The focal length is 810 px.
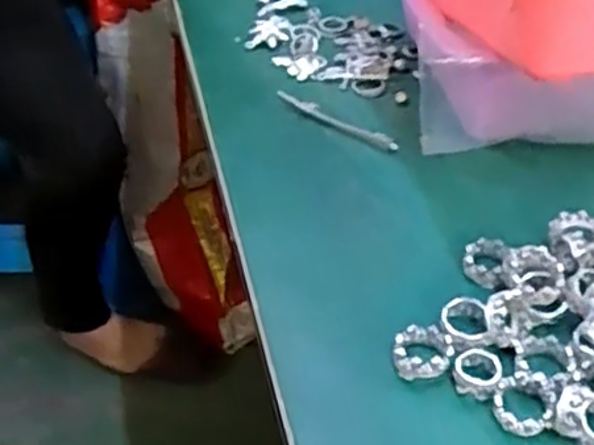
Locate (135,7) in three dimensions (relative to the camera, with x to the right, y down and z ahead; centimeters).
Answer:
(-20.5, -27.5, 105.0)

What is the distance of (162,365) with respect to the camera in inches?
52.26

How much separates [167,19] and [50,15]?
0.143 metres

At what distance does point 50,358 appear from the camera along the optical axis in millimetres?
1331

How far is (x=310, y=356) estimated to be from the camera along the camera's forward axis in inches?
15.99

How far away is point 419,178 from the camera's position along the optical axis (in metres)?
0.508

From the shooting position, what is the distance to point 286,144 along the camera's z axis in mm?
544

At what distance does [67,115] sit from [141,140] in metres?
0.211

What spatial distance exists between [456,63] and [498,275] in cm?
13.0

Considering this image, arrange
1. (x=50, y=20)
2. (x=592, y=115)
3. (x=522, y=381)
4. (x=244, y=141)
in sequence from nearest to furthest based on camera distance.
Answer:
(x=522, y=381), (x=592, y=115), (x=244, y=141), (x=50, y=20)

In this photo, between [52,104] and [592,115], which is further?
[52,104]

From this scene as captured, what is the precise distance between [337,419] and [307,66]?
310 mm

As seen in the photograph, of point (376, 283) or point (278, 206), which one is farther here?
point (278, 206)

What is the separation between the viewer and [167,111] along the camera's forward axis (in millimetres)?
1187

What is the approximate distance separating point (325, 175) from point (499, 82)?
12.3 centimetres

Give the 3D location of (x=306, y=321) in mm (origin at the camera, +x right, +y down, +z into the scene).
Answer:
(5, 53, 434)

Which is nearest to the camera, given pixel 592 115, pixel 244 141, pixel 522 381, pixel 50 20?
pixel 522 381

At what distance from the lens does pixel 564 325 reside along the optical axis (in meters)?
0.407

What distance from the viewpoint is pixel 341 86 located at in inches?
23.37

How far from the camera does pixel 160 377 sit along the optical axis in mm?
1317

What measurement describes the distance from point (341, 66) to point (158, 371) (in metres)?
0.842

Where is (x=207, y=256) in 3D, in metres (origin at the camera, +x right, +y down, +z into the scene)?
(-0.141, 0.053, 1.306)

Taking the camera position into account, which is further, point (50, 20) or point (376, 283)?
point (50, 20)
